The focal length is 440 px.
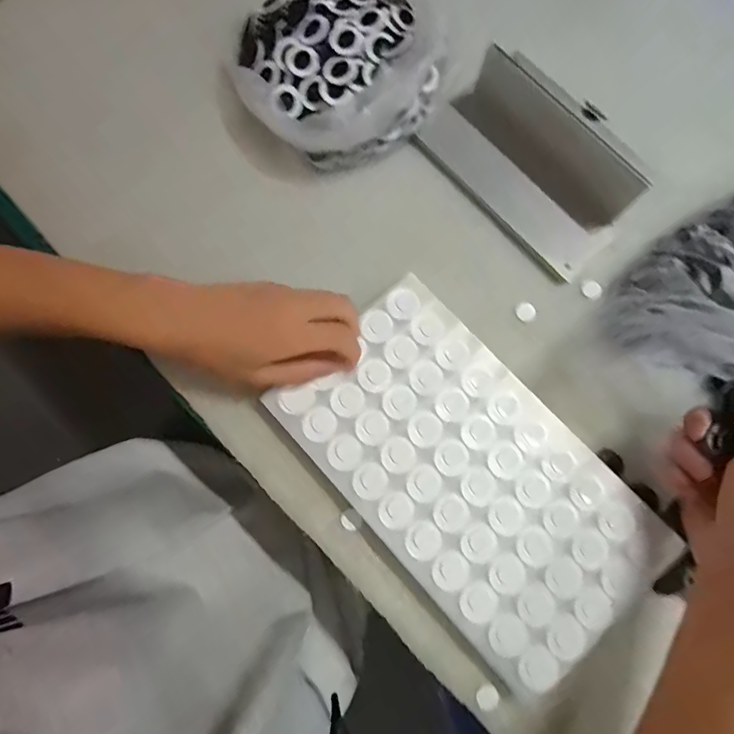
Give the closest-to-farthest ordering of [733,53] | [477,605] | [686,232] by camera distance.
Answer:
[477,605] → [686,232] → [733,53]

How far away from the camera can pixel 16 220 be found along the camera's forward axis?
40.1 centimetres

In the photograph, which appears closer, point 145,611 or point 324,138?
point 145,611

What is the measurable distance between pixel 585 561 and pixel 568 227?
1.000ft

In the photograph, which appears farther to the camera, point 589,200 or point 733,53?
point 733,53

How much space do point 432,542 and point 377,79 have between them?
0.364m

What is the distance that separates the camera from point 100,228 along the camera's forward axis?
45.0 centimetres

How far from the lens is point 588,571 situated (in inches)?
12.61

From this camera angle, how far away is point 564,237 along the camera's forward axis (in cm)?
43.7

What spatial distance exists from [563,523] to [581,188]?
27.9cm

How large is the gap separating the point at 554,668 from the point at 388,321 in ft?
0.919

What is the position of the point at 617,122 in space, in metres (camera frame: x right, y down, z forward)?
(0.241, -0.234, 0.430)

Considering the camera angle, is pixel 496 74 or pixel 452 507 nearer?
pixel 452 507

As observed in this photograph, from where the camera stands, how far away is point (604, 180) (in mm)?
374

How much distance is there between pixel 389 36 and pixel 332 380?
0.293 m

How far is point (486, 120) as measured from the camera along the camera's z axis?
397 mm

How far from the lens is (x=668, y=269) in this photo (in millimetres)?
374

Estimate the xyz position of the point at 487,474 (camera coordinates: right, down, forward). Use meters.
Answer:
(0.092, 0.082, 0.334)

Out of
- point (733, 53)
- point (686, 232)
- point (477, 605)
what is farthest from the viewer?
point (733, 53)

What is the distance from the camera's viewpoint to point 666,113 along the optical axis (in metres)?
0.434

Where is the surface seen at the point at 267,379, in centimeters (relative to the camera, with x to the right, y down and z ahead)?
(-7.4, 0.9, 32.5)

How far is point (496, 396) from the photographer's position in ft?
1.134

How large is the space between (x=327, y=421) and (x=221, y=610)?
22.5cm
